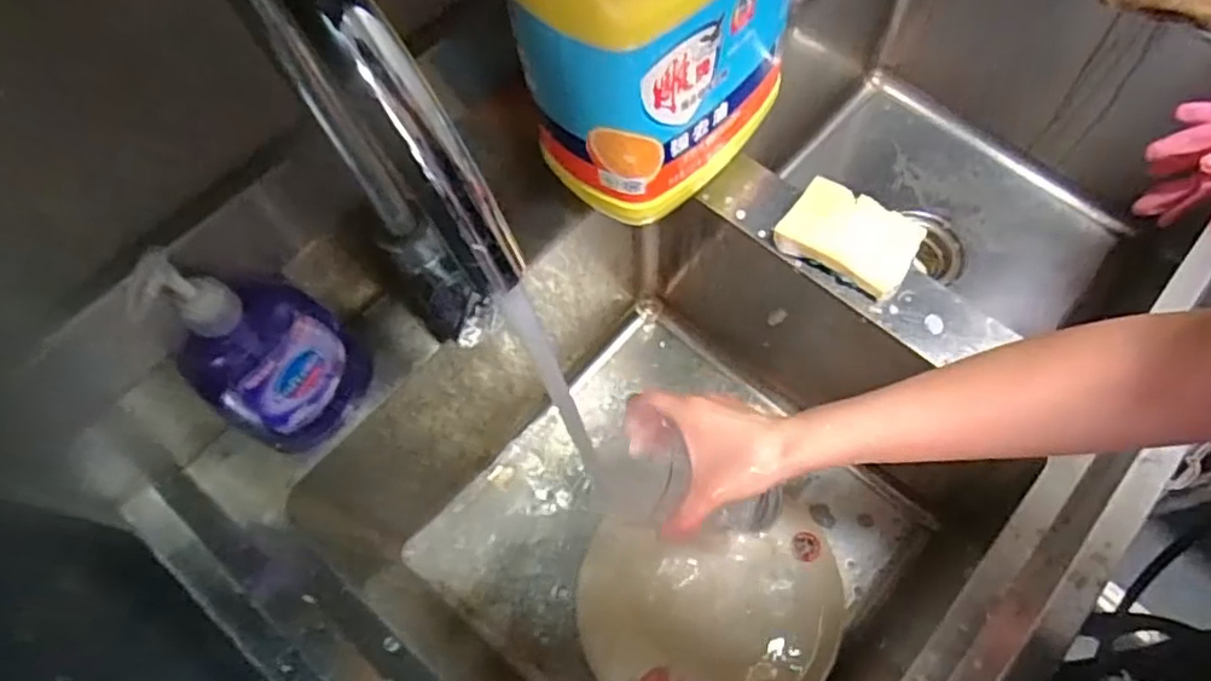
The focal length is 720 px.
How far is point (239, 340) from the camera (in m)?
0.45
